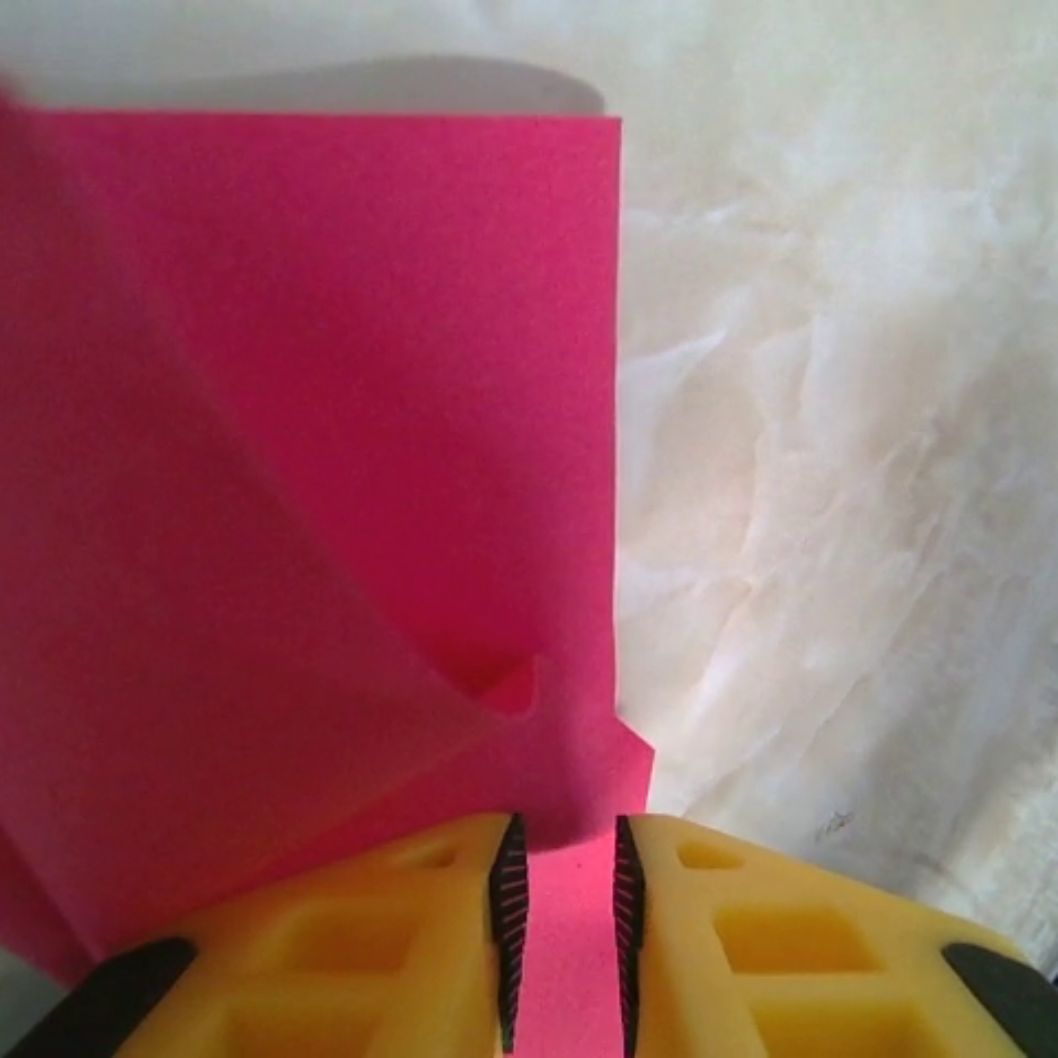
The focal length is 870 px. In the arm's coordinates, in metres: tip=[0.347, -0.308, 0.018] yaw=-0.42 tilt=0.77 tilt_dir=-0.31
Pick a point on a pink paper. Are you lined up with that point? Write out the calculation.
Pink paper: at (311, 441)
Spot straight below the gripper: (542, 835)
Offset right in the picture ~ -0.020 m
Offset up in the picture ~ 0.048 m
Picture right, in the arm's axes = (cos(yaw), sin(yaw)) = (cos(-0.42), sin(-0.42)) = (0.913, -0.408)
Picture up, in the arm's axes = (-sin(yaw), cos(yaw)) = (0.408, 0.913)
Move = offset right * picture right + offset up * picture up = -0.020 * (0.913, -0.408) + 0.048 * (0.408, 0.913) = (0.001, 0.052) m
Target = tip + move = (0.347, -0.308) + (0.001, 0.052) = (0.348, -0.256) m
Distance to move = sqrt(0.001**2 + 0.052**2) = 0.052 m
Lined up (within 0.02 m)? 0.052 >= 0.02, so no
